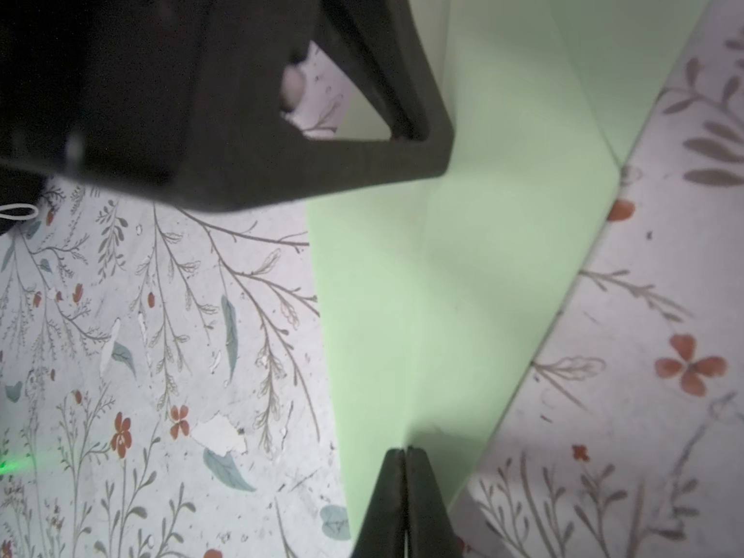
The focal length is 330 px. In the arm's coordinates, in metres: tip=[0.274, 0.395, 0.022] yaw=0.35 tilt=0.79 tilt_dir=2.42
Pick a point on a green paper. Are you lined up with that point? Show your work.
Green paper: at (447, 261)
Where the gripper would land if lowered vertically: (412, 463)
Gap right in the image ≈ 0.014 m
Gap up in the image ≈ 0.057 m
Image right, in the arm's axes = (cos(yaw), sin(yaw)) = (cos(0.35), sin(0.35)) = (0.939, 0.343)
Image up, in the arm's axes = (-sin(yaw), cos(yaw)) = (-0.343, 0.939)
Move = gap right · image right + gap up · image up = 0.014 · (0.939, 0.343) + 0.057 · (-0.343, 0.939) = (-0.006, 0.058) m
Target = tip + move = (0.274, 0.395) + (-0.006, 0.058) = (0.268, 0.453) m
Distance to move = √((-0.006)² + 0.058²) = 0.058 m
Lined up (within 0.02 m)? 0.058 ≥ 0.02, so no
